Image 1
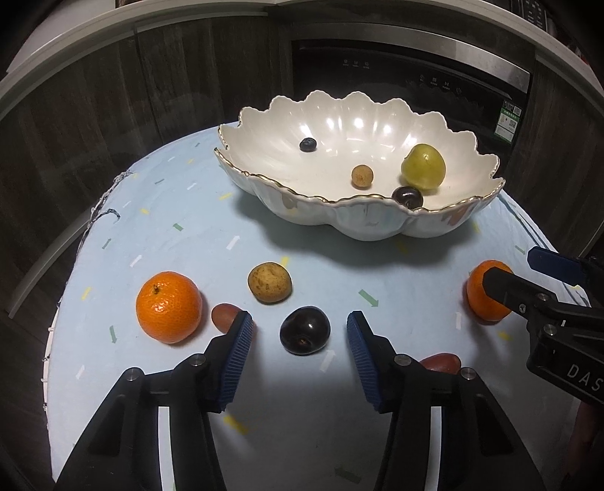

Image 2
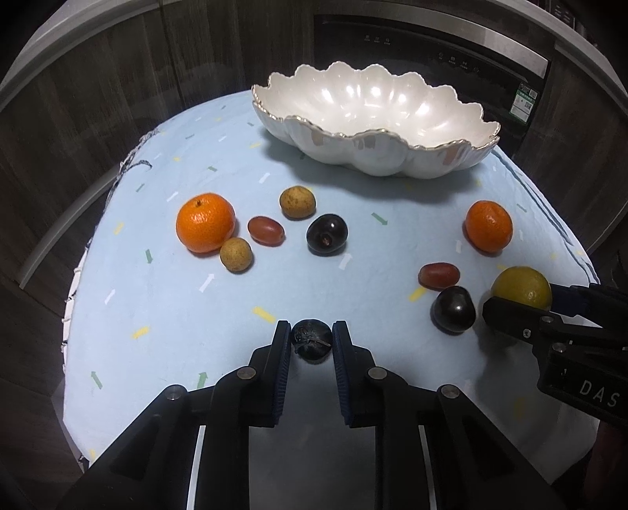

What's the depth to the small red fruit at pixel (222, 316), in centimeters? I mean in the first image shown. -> 12.9 cm.
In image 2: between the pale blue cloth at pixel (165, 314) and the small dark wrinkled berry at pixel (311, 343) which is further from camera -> The pale blue cloth.
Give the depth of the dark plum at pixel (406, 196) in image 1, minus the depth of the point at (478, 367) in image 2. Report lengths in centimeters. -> 6.0 cm.
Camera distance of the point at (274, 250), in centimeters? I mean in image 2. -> 17.1 cm.
